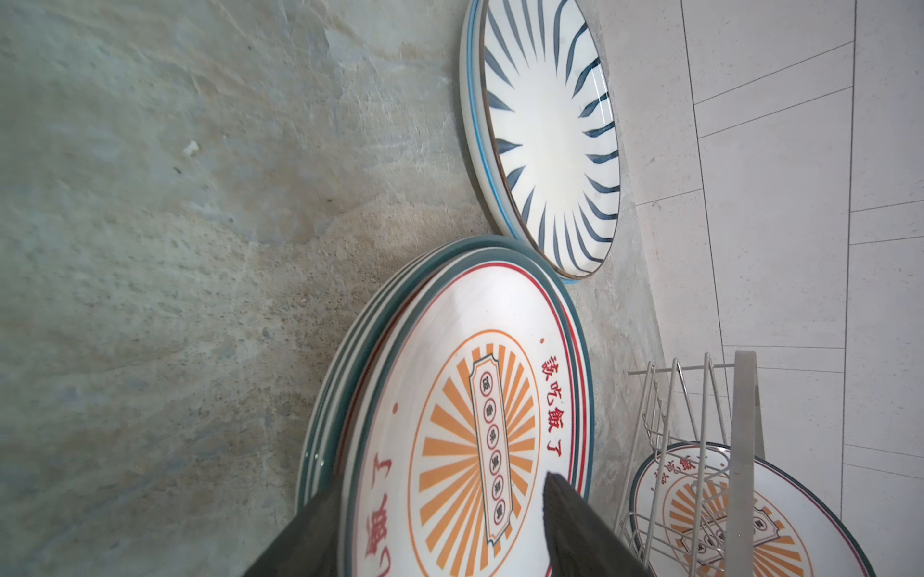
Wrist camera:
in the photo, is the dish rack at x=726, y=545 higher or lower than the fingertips lower
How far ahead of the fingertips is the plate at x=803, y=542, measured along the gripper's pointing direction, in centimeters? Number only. 10.7
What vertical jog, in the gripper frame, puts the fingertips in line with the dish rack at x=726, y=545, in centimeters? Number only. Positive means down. 14.1
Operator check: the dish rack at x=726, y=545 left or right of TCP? right
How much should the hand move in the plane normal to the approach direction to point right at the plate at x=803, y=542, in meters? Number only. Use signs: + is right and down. 0.329, 0.221
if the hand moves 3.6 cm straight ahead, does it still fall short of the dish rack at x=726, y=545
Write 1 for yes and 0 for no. 1
